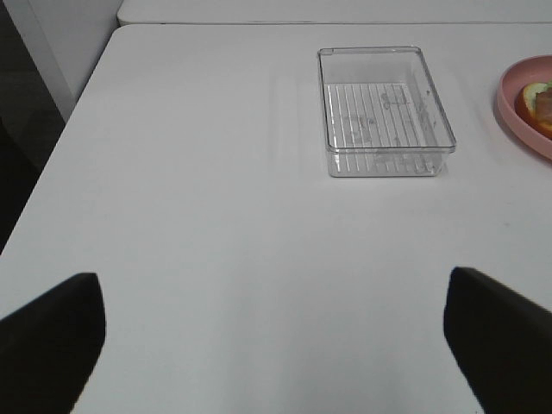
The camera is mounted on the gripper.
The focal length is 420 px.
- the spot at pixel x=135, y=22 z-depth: 69.9 centimetres
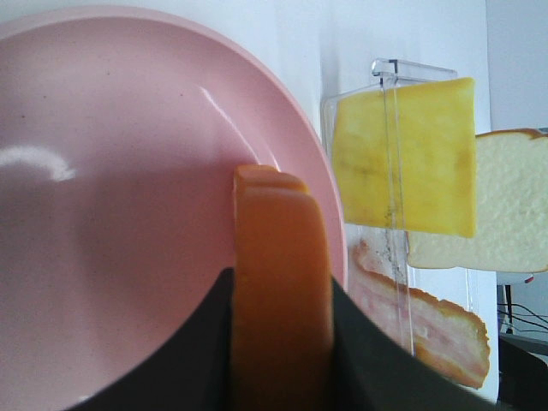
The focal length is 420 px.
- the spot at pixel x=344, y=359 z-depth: 7.5 centimetres
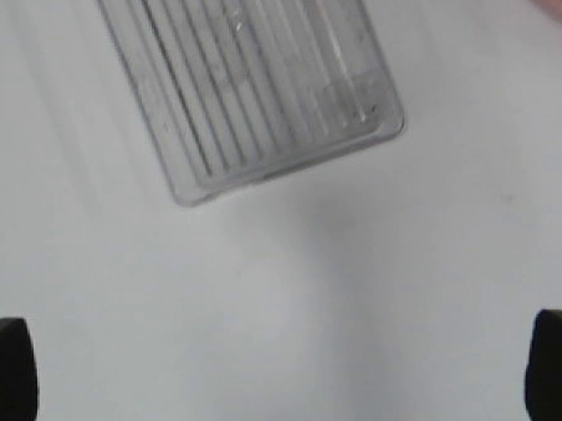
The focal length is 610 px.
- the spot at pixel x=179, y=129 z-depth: 37.0 centimetres
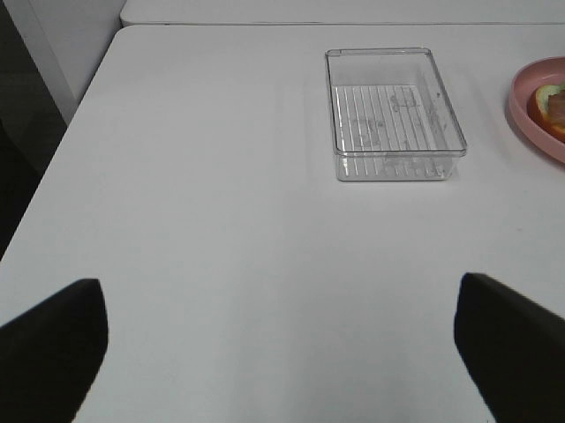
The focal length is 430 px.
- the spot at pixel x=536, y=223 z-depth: 43.8 centimetres
